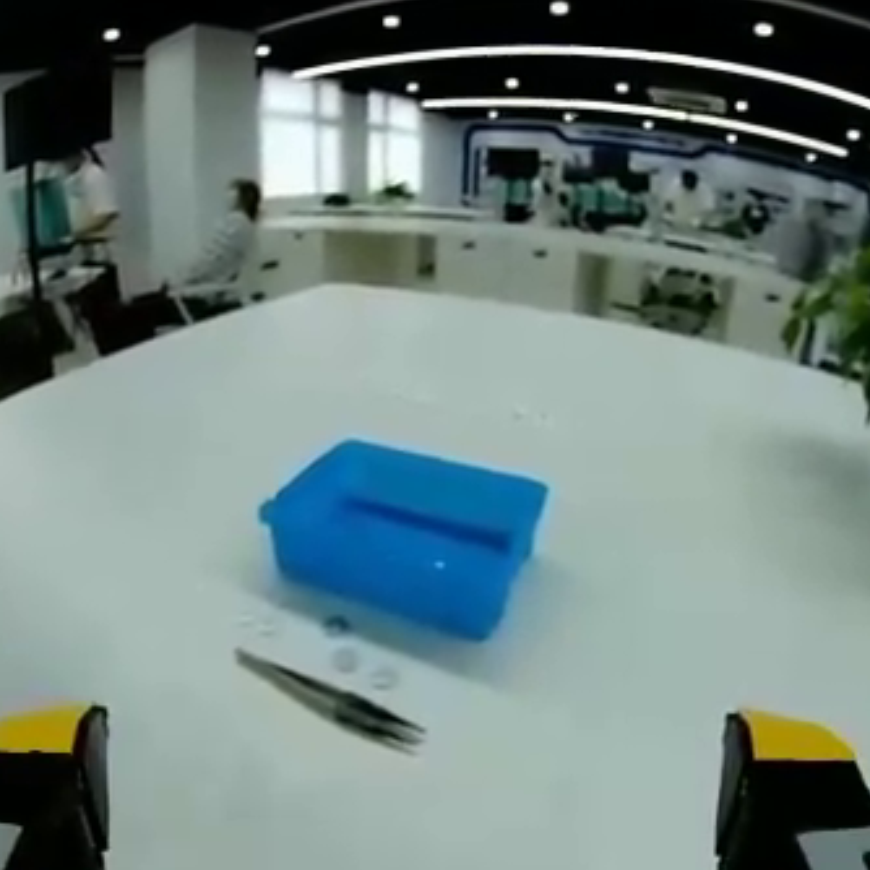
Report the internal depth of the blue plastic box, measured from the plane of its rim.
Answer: 4.8 cm
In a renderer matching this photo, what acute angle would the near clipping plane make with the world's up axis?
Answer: 26 degrees
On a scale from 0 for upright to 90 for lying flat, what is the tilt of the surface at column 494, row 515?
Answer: 10 degrees
